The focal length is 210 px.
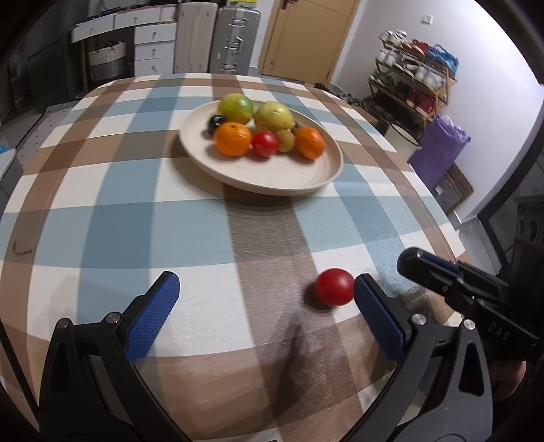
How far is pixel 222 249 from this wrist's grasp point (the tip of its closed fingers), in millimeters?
49

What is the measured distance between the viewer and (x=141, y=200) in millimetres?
175

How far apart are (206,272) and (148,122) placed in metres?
0.249

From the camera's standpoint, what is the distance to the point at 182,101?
31.9cm

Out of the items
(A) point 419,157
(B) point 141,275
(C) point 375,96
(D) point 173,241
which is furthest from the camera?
(C) point 375,96

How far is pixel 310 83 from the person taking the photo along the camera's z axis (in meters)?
2.365

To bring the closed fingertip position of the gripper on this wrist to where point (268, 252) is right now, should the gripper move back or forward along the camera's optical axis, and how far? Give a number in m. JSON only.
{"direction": "forward", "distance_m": 0.042}

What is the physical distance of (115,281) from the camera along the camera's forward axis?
12.3 centimetres

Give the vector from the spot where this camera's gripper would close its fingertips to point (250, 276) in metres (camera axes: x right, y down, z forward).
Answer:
(-0.012, 0.014, 0.025)

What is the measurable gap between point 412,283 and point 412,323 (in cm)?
16.5

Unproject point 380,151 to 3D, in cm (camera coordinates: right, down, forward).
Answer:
(23.3, -12.5, 36.7)

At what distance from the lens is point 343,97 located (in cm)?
184.1

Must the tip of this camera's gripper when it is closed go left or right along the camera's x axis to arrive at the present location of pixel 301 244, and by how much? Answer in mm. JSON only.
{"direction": "right", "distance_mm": 32}

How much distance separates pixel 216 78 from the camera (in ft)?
1.414

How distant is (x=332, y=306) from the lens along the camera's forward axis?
0.152 metres

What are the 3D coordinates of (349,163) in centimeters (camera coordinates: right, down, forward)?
(12.6, -7.5, 29.5)

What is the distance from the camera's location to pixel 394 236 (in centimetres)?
22.0

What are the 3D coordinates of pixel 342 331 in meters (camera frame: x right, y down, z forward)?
(0.060, 0.094, 0.139)

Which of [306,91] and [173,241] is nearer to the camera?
[173,241]

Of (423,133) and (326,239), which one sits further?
(423,133)

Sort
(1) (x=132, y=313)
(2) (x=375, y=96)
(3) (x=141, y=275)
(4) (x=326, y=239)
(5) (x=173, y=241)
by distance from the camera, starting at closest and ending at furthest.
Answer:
(1) (x=132, y=313)
(3) (x=141, y=275)
(5) (x=173, y=241)
(4) (x=326, y=239)
(2) (x=375, y=96)

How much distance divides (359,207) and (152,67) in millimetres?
2030

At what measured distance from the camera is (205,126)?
26.1 cm

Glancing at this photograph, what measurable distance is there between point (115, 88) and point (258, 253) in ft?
1.675

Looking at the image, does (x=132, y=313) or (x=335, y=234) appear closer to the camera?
(x=132, y=313)

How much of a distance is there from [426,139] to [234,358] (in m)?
1.587

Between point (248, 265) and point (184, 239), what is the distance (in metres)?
0.056
